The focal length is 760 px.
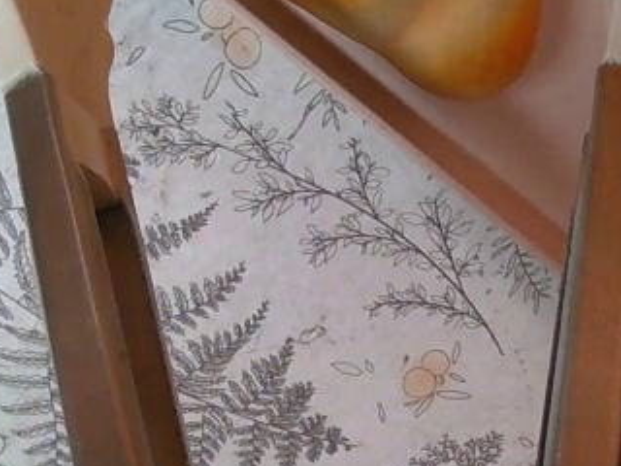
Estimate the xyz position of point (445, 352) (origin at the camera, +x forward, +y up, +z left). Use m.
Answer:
(0.213, -0.034, -0.039)

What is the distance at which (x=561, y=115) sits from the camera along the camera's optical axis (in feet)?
0.633

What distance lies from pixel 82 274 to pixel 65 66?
26mm

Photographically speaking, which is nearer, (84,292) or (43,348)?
(84,292)

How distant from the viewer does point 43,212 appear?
8.0 centimetres

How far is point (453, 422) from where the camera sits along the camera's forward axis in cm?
22.0

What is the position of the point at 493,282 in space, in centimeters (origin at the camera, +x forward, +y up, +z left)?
(20.8, -1.4, -5.1)

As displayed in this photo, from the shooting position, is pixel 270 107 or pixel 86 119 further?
pixel 270 107

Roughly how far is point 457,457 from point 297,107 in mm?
115

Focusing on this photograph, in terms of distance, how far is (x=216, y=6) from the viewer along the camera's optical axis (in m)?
0.181

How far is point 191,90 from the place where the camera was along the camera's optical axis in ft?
0.612

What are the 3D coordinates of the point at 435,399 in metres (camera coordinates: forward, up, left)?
(0.218, -0.048, -0.037)

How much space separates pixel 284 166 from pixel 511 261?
6.8 centimetres

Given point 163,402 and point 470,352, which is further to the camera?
point 470,352

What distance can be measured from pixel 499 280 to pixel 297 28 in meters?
0.088

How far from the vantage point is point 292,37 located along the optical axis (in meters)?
0.179

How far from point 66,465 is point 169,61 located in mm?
116

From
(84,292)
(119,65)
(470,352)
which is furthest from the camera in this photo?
(470,352)

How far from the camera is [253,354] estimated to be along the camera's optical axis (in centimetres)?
20.8

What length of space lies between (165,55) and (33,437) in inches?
4.35

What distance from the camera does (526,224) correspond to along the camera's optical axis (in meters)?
0.194

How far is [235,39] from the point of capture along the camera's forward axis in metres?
0.184

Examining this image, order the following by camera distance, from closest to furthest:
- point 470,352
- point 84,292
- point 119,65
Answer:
point 84,292 < point 119,65 < point 470,352
